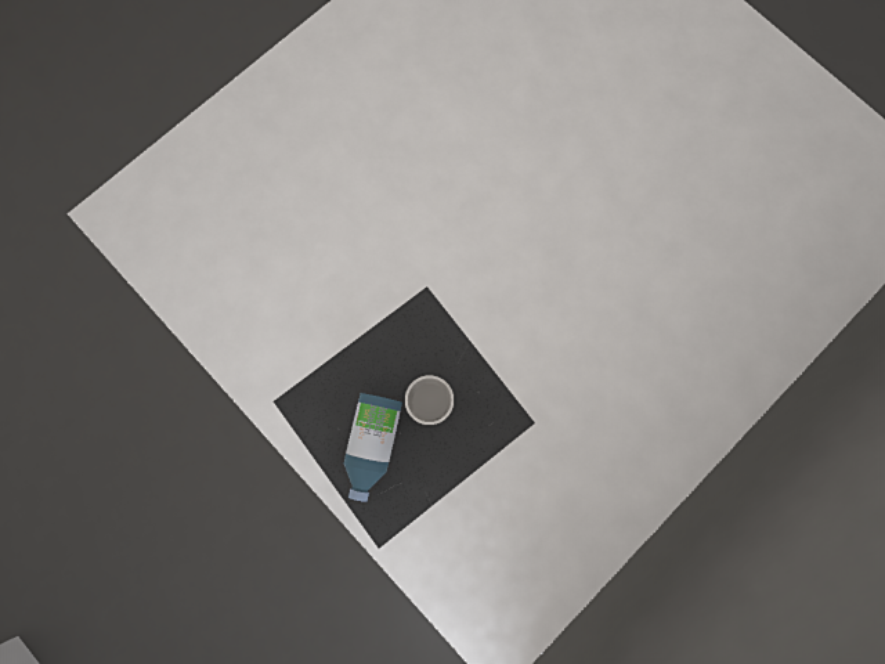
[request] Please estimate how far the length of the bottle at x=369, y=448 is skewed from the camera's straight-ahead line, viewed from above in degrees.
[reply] roughly 10°
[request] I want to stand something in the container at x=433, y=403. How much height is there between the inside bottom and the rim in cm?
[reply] roughly 6.0 cm
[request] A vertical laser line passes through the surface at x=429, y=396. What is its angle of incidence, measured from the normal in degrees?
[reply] roughly 0°
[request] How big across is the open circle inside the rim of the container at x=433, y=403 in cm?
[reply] roughly 6.9 cm
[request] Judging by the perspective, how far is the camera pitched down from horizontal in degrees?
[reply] roughly 80°
